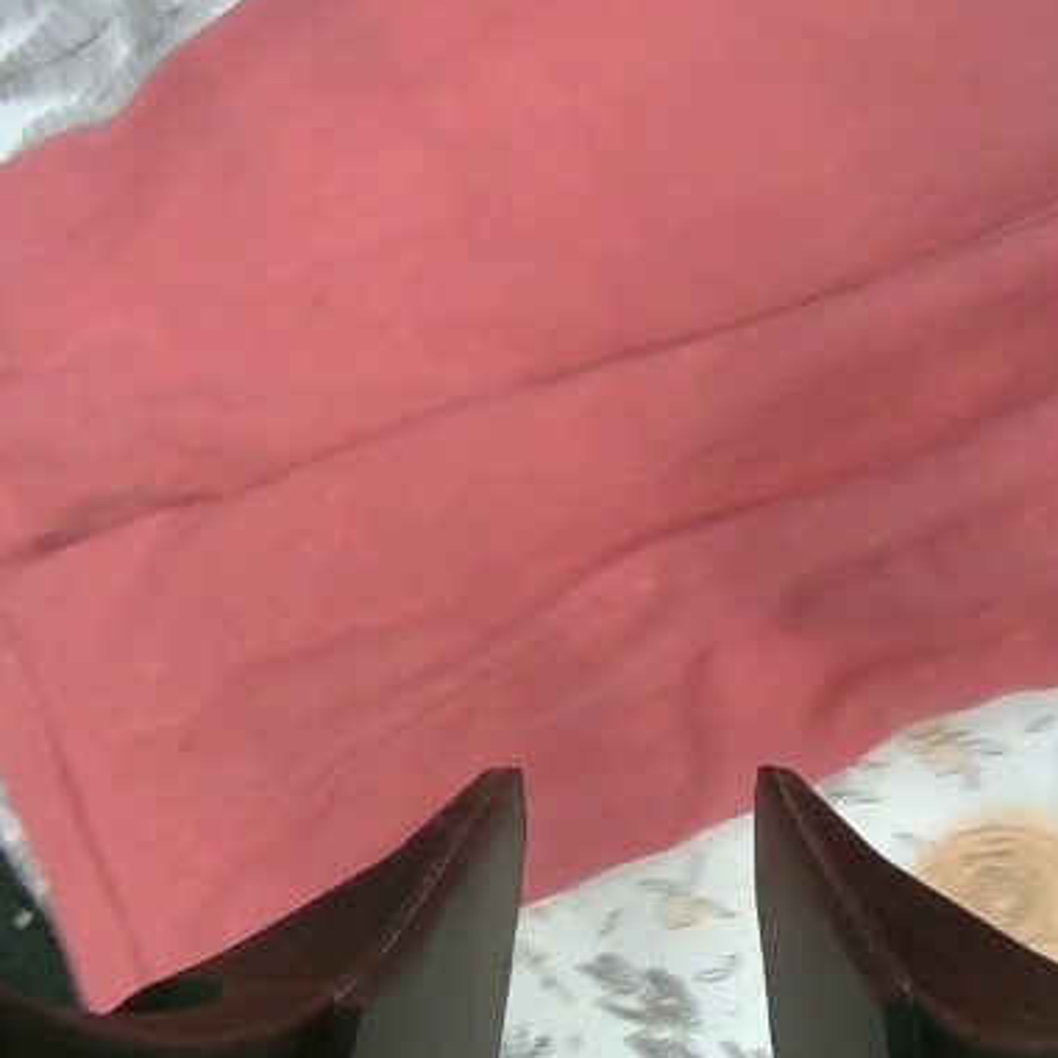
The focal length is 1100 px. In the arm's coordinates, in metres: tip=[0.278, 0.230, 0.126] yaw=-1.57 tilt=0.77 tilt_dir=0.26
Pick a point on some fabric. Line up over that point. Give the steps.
Fabric: at (691, 377)
Going straight down, the gripper lands at: (752, 678)
Error right in the picture ~ -0.013 m
Error up in the picture ~ 0.066 m
Picture right, in the arm's axes = (cos(yaw), sin(yaw)) = (cos(-1.57), sin(-1.57)) = (0.001, -1.000)
Picture up, in the arm's axes = (-sin(yaw), cos(yaw)) = (1.000, 0.001)
Move = error right * picture right + error up * picture up = -0.013 * (0.001, -1.000) + 0.066 * (1.000, 0.001) = (0.066, 0.013) m
Target = tip + move = (0.278, 0.230) + (0.066, 0.013) = (0.344, 0.243) m
Length of the move = sqrt(0.066**2 + 0.013**2) = 0.067 m
Lined up to begin with (within 0.02 m)? 0.067 >= 0.02, so no
